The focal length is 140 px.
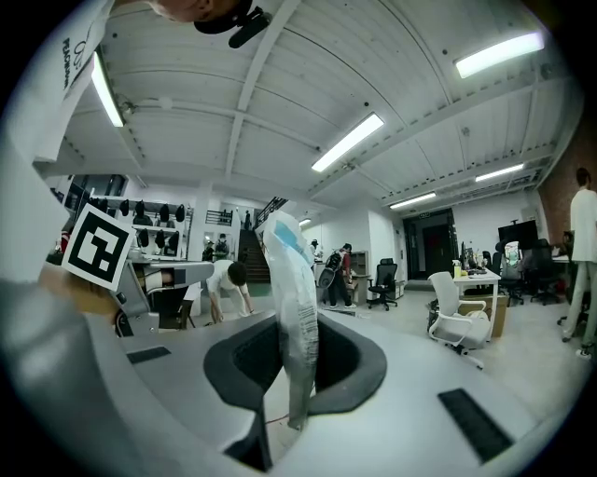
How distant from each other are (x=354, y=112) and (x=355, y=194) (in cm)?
240.0

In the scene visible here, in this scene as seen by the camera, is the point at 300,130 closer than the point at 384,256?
Yes

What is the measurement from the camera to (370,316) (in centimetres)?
225.7

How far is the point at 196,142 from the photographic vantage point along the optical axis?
1.73 metres

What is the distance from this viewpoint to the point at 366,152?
2033mm

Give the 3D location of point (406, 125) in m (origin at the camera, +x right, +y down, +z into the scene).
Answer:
(1.516, -1.593, 1.364)

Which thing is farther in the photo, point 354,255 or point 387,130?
point 354,255

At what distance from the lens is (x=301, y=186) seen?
3.35 meters

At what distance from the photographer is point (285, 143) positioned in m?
2.00

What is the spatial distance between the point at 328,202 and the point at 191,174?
11.449ft

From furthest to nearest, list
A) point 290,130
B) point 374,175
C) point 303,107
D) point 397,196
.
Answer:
point 397,196, point 374,175, point 290,130, point 303,107

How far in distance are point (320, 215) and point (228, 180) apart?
321.8cm

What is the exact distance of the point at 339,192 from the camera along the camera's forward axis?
138.40 inches

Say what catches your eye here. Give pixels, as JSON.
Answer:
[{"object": "wrapper", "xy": [291, 290]}]

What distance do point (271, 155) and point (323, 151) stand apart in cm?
89.2

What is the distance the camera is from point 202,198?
7.779 ft

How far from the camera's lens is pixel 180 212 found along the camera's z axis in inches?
70.41

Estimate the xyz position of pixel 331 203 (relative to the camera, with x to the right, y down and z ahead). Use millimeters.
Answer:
(985, -1033, 4074)
